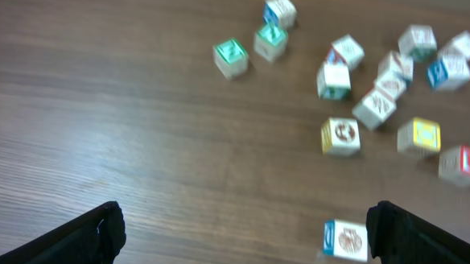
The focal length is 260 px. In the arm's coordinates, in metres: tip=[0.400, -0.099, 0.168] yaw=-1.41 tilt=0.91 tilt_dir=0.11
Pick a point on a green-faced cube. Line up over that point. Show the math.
Green-faced cube: pixel (270, 35)
Spot straight below the gripper: (234, 236)
Offset right in the picture: about 0.034 m
Offset up in the picture: about 0.227 m
Picture right, in the arm's axes = (cos(yaw), sin(yaw)) = (cos(-1.41), sin(-1.41)) = (0.160, -0.987)
Picture up, in the arm's axes = (-sin(yaw), cos(yaw)) = (0.987, 0.160)
Move = offset right * picture right + offset up * picture up = 0.034 * (0.160, -0.987) + 0.227 * (0.987, 0.160) = (0.229, 0.003) m
New position = tip + move = (0.400, -0.099) + (0.229, 0.003) = (0.629, -0.096) m
Length of the move = sqrt(0.229^2 + 0.003^2) = 0.229 m
Lined up before moving (within 0.02 m)? 0.229 >= 0.02, so no
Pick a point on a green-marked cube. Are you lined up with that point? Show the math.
Green-marked cube: pixel (334, 86)
Spot straight below the gripper: (234, 236)
Offset right in the picture: about 0.107 m
Offset up in the picture: about 0.158 m
Picture right, in the arm's axes = (cos(yaw), sin(yaw)) = (cos(-1.41), sin(-1.41)) = (0.160, -0.987)
Picture up, in the arm's axes = (-sin(yaw), cos(yaw)) = (0.987, 0.160)
Move = offset right * picture right + offset up * picture up = 0.107 * (0.160, -0.987) + 0.158 * (0.987, 0.160) = (0.173, -0.080) m
New position = tip + move = (0.400, -0.099) + (0.173, -0.080) = (0.573, -0.179) m
Length of the move = sqrt(0.173^2 + (-0.080)^2) = 0.191 m
Lined up (within 0.02 m)? 0.191 >= 0.02, so no
